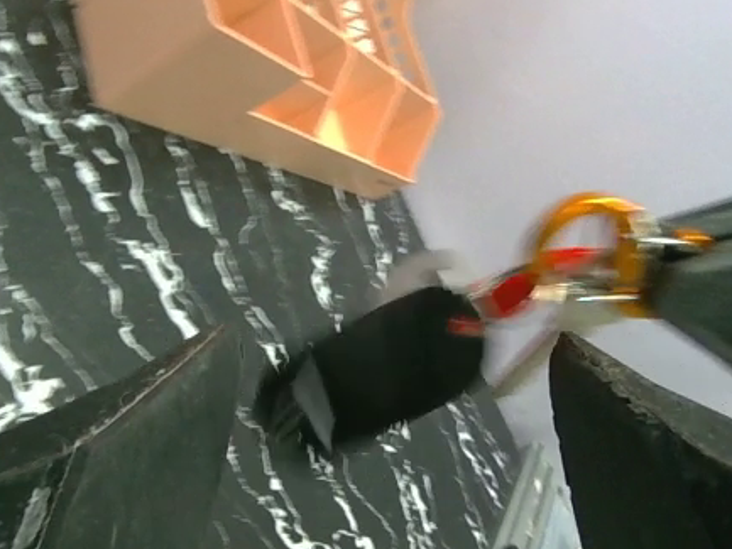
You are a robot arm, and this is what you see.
1. Guess how far the tiny red-headed key located at x=508, y=294 is from the lens.
From the viewpoint of this photo, the tiny red-headed key located at x=508, y=294 is 0.132 meters away.
2. How far is the surface at x=185, y=404 from me, looking through this camera?
The surface at x=185, y=404 is at a depth of 0.114 meters.
3. What's the as-the-crow-flies distance from the surface at x=508, y=56 to the surface at x=670, y=497?
Between the surface at x=508, y=56 and the surface at x=670, y=497, the distance is 0.662 meters.
4. Which of the two, the surface at x=452, y=504 or the surface at x=511, y=19, is further from the camera?
Of the surface at x=452, y=504 and the surface at x=511, y=19, the one farther from the camera is the surface at x=511, y=19.
5. Tell me the distance from the camera to the surface at x=628, y=337.
In camera coordinates, the surface at x=628, y=337 has a depth of 0.697 meters.
